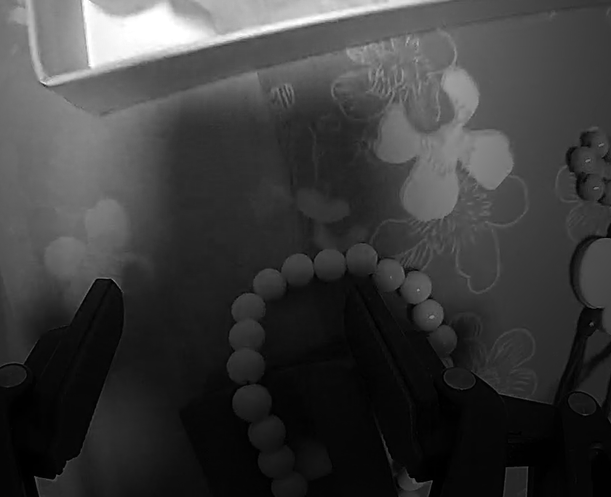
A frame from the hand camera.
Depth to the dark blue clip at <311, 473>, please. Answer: Approximately 10.8 cm.
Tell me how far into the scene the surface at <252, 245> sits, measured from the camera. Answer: Depth: 13.3 cm.
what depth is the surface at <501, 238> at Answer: 13.5 cm.
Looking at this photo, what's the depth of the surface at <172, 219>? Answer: I'd say 13.2 cm.
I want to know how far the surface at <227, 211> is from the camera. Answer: The camera is 13.2 cm from the surface at <227, 211>.
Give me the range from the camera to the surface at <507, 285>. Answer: Around 13.5 cm.
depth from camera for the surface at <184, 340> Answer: About 13.2 cm.
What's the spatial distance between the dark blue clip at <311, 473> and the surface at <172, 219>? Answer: I'd say 8.4 cm.
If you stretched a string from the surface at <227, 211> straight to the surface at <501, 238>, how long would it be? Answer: Close to 8.7 cm.
